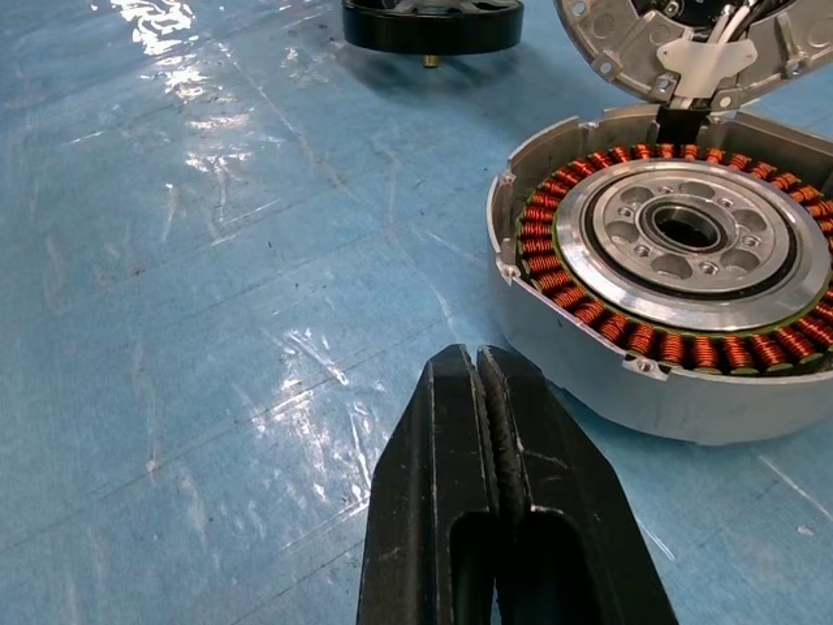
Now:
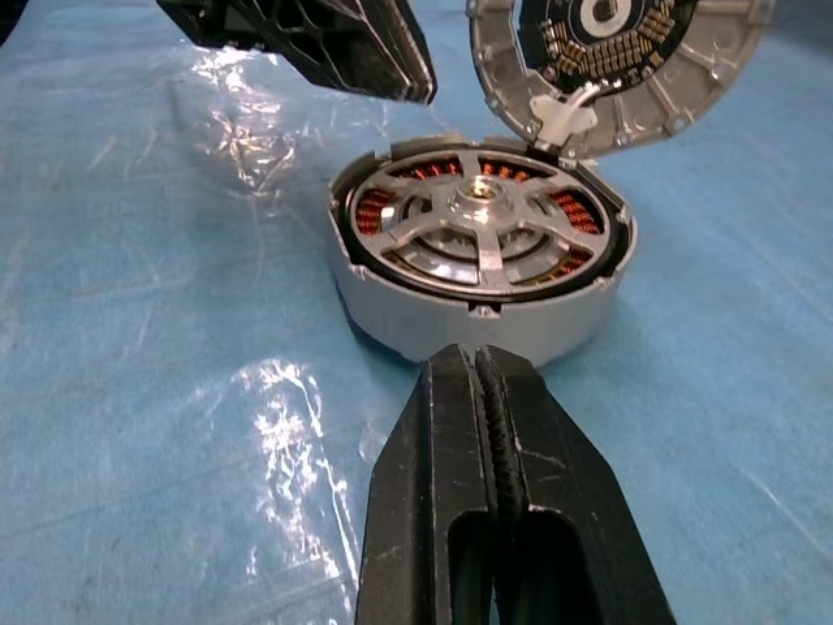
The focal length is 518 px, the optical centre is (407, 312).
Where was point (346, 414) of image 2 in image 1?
[680, 515]
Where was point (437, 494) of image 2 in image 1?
on the gripper
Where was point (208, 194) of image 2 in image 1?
[330, 240]
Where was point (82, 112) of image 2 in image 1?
[118, 163]
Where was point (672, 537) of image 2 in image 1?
out of view
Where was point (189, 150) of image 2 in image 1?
[272, 185]
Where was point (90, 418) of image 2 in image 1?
hidden
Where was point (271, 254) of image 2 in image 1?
[454, 306]
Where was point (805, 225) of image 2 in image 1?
out of view
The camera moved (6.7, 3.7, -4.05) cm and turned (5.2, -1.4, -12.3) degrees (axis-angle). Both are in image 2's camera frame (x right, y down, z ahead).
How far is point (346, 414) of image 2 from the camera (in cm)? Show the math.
Same point in image 1: (680, 515)
Lens distortion: small
Corrected for the turn = (680, 515) rotated by (-5.2, 1.4, 12.3) degrees = (652, 633)
Shift in x = 652 - 346 = 306 px
Pixels from centre = 652 - 407 = 245 px
Depth = (focal length * move right - pixels from centre * move ahead) / shift = (518 * 6.7 - 245 * (-4.05)) / 306 = (3470.6 - (-992.25)) / 306 = 4462.85 / 306 = 14.6 cm
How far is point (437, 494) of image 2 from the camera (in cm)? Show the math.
Same point in image 1: it moves with the camera, so can't triangulate
Depth by eye ~ 6.2 cm
